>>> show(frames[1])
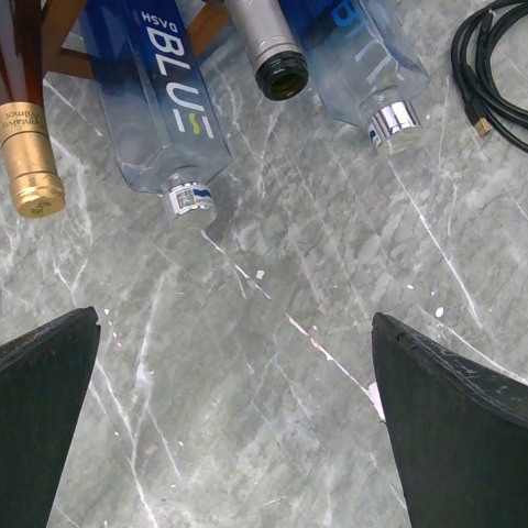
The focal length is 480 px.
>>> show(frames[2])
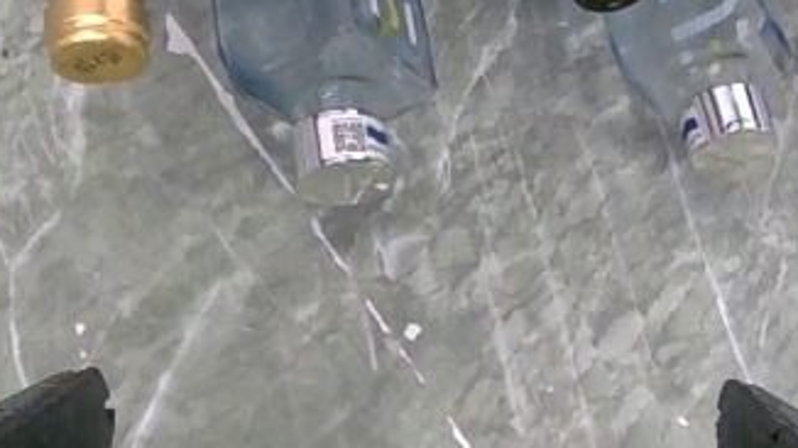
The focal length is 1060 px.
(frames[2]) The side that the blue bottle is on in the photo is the right.
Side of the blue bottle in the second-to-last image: right.
